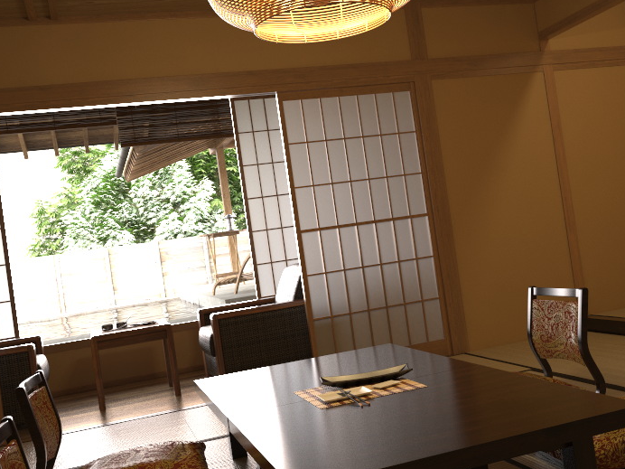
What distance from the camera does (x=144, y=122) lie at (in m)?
6.84

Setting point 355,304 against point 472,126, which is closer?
point 472,126

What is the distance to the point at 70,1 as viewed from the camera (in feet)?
15.5

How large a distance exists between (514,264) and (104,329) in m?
2.95

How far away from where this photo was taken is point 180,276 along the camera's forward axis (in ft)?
42.0

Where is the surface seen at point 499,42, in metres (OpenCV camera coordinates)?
(1.37, -1.40, 5.77)

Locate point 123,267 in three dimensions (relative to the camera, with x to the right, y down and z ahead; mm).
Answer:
(-2912, 514, 12595)

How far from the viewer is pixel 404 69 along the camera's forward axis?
5.54 m

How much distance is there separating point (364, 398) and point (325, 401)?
14cm

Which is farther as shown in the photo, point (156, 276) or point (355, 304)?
point (156, 276)

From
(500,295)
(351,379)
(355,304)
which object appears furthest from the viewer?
(355,304)

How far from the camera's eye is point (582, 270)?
585cm

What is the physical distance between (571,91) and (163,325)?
11.3ft

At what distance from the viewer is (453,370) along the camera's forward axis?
3.06 m

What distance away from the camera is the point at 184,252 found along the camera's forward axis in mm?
12840

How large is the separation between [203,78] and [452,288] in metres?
2.21

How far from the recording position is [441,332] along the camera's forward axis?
29.9 feet

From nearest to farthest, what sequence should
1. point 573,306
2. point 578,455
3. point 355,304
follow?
1. point 578,455
2. point 573,306
3. point 355,304

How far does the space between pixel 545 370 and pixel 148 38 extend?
314cm

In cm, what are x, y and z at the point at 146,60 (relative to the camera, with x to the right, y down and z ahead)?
(-104, -110, 511)

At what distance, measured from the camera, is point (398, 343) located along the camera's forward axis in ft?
29.4

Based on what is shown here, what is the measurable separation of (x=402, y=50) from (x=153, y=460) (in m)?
3.45

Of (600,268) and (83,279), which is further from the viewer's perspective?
(83,279)
